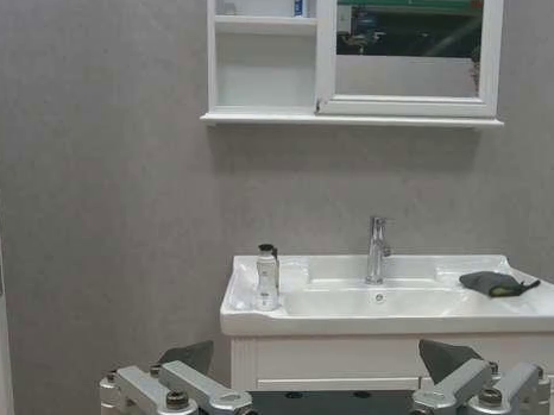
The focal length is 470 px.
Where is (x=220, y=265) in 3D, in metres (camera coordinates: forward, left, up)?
(1.357, 0.164, -0.171)

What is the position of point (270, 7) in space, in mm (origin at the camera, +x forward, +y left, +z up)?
(1296, 17, 533)

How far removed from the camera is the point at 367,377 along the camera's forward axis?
3.034 ft

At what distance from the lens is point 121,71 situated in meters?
1.297

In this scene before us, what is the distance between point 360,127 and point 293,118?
0.772 feet

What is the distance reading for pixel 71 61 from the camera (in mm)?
1289

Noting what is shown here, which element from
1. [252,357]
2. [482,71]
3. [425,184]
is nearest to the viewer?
[252,357]

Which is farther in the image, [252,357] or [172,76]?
[172,76]

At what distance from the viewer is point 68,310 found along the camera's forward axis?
4.432 feet

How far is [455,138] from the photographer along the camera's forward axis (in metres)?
1.350

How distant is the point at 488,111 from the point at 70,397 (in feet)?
4.729

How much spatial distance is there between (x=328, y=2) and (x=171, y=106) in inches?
19.33

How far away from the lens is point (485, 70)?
4.038ft

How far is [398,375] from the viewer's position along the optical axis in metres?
0.928

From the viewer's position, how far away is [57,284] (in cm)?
134.1

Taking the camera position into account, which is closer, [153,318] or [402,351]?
[402,351]

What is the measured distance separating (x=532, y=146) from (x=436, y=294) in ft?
1.745

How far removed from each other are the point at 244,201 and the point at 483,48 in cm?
75.4

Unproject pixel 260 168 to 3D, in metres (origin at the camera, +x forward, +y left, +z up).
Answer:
(1.337, 0.045, 0.108)

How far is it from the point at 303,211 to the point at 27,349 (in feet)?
2.954

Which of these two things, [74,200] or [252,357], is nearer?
[252,357]

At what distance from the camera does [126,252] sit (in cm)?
134.1

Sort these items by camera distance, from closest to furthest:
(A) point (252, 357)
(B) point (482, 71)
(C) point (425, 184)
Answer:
(A) point (252, 357), (B) point (482, 71), (C) point (425, 184)
